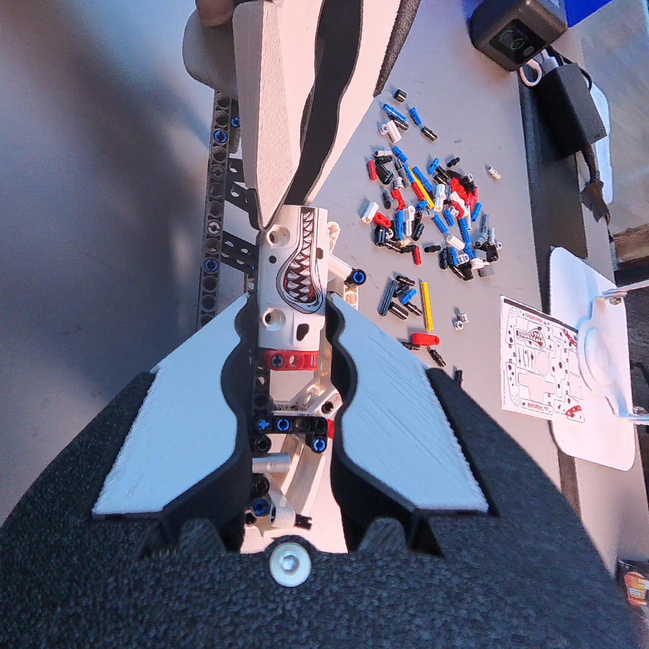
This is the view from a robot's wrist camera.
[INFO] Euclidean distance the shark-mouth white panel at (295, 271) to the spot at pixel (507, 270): 301 millimetres
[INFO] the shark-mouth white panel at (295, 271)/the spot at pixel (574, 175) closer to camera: the shark-mouth white panel at (295, 271)
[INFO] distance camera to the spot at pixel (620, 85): 2882 millimetres
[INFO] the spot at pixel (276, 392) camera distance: 191 millimetres
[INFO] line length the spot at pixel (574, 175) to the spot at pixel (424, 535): 570 millimetres
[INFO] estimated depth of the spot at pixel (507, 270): 372 millimetres
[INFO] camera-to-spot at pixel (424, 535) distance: 63 millimetres
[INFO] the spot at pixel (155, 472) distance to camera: 65 millimetres
